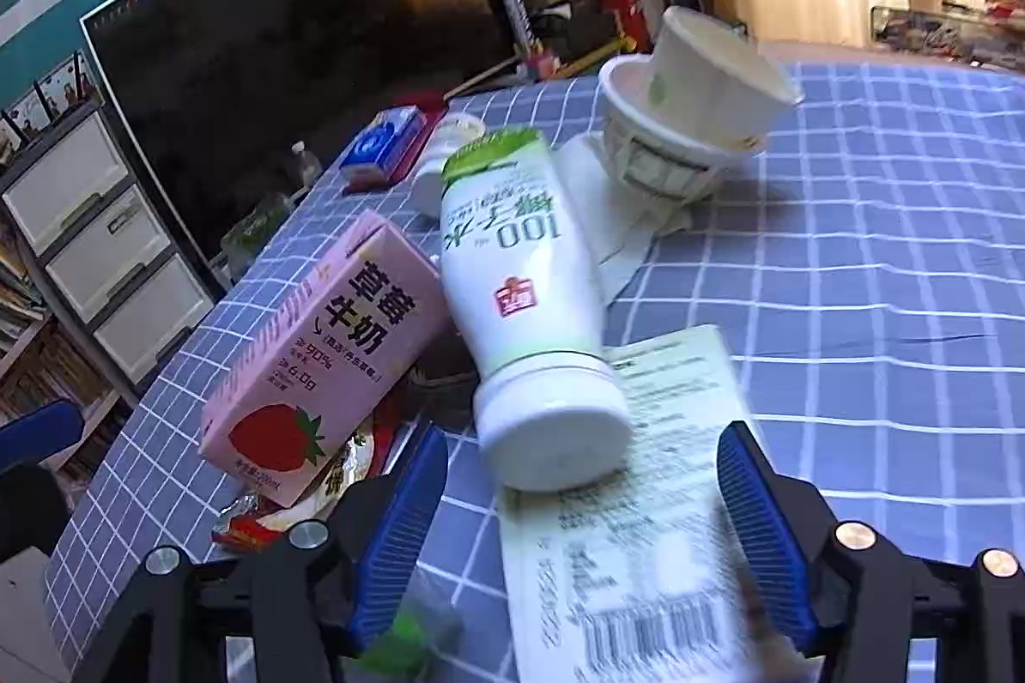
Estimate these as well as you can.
**To photograph it on a seamless paper sweep, which of the white bottle located at (521, 275) or the barcode would need the longer sheet? Answer in JSON.**
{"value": "the white bottle"}

**A slot cut to match the width of the white bottle located at (521, 275) is used for the barcode. Is the slot too wide or too narrow for it? Answer in JSON.**
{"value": "too wide"}

